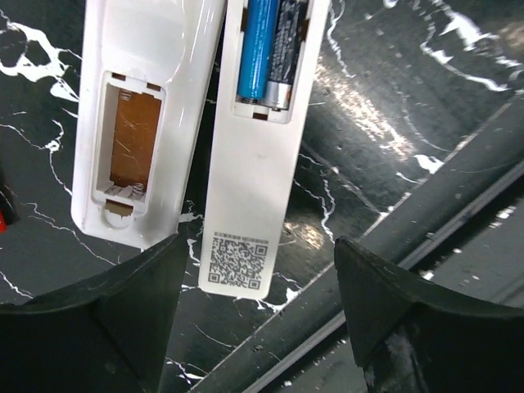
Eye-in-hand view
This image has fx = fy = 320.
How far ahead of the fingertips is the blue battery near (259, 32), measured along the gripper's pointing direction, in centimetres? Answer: 3.8 cm
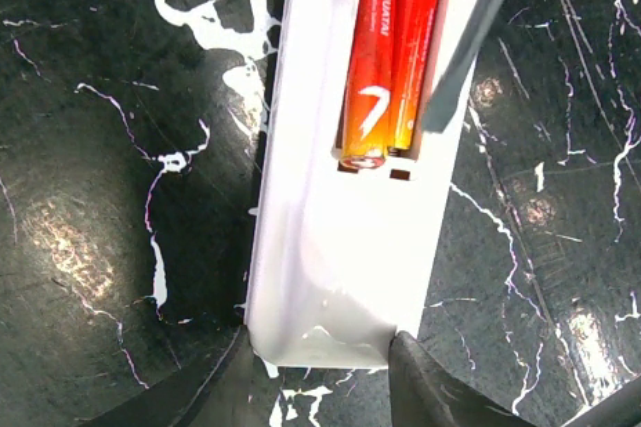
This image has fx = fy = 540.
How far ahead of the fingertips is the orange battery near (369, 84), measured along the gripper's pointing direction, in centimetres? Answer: 3.2 cm
